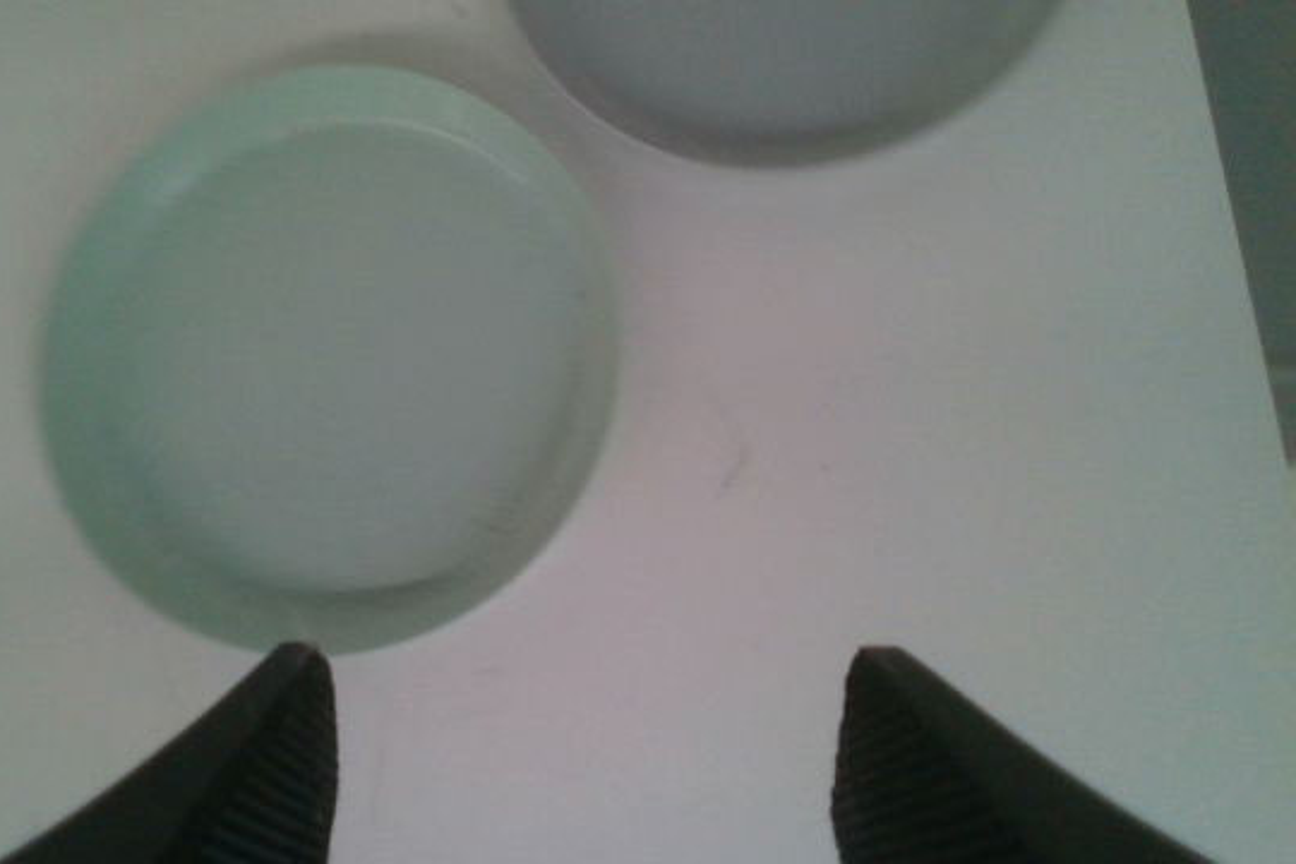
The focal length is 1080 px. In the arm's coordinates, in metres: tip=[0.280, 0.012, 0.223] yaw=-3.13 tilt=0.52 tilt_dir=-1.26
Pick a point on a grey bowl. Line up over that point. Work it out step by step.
Grey bowl: at (781, 58)
Spot straight below the gripper: (670, 630)
Offset right in the image ≈ 0.037 m
Offset up in the image ≈ 0.181 m
Image right, in the arm's axes = (cos(yaw), sin(yaw)) = (cos(-3.13), sin(-3.13)) = (-1.000, -0.012)
Image up, in the arm's axes = (-sin(yaw), cos(yaw)) = (0.012, -1.000)
Move = offset right * image right + offset up * image up = 0.037 * (-1.000, -0.012) + 0.181 * (0.012, -1.000) = (-0.035, -0.181) m
Target = tip + move = (0.280, 0.012) + (-0.035, -0.181) = (0.245, -0.169) m
Distance to move = sqrt((-0.035)^2 + (-0.181)^2) = 0.184 m
Lined up to begin with (within 0.02 m)? 0.184 >= 0.02, so no
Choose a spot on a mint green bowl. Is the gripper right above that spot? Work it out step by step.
Mint green bowl: at (332, 356)
Spot straight below the gripper: (670, 630)
Offset right in the image ≈ -0.109 m
Offset up in the image ≈ 0.087 m
Image right, in the arm's axes = (cos(yaw), sin(yaw)) = (cos(-3.13), sin(-3.13)) = (-1.000, -0.012)
Image up, in the arm's axes = (-sin(yaw), cos(yaw)) = (0.012, -1.000)
Move = offset right * image right + offset up * image up = -0.109 * (-1.000, -0.012) + 0.087 * (0.012, -1.000) = (0.110, -0.086) m
Target = tip + move = (0.280, 0.012) + (0.110, -0.086) = (0.390, -0.074) m
Distance to move = sqrt(0.110^2 + (-0.086)^2) = 0.140 m
Lined up (within 0.02 m)? 0.140 >= 0.02, so no
